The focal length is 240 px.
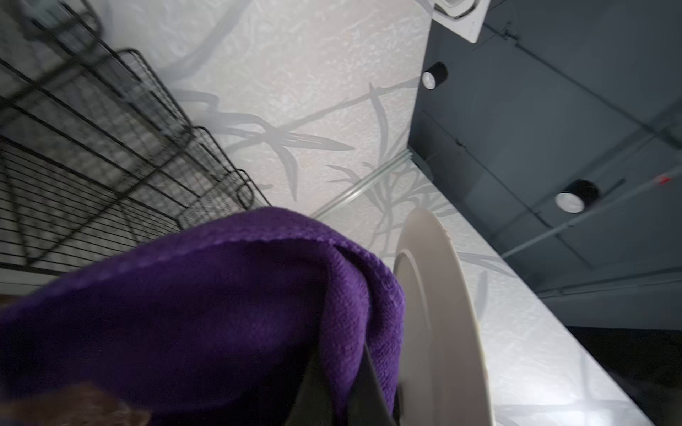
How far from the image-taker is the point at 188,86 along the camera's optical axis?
36.4cm

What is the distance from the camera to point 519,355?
685 mm

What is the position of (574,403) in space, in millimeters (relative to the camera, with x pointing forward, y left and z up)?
(634, -626, -478)

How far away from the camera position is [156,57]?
1.045 feet

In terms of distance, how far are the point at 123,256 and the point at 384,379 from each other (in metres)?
0.091

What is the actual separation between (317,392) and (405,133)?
87.1 centimetres

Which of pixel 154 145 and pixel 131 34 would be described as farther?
pixel 154 145

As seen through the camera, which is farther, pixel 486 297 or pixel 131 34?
pixel 486 297

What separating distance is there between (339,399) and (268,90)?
48.0cm

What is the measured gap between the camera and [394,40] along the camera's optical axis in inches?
20.36

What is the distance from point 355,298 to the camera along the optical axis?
0.076 m

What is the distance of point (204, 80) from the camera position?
371mm

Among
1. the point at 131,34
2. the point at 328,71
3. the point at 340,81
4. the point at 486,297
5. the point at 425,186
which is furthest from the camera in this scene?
the point at 425,186

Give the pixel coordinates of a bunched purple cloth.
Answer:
(221, 312)

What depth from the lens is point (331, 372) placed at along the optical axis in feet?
0.217

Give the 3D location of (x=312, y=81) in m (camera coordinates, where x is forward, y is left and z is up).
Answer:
(0.483, 0.056, 0.247)

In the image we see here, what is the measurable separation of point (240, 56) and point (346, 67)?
219 millimetres

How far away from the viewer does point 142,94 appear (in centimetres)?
30.7
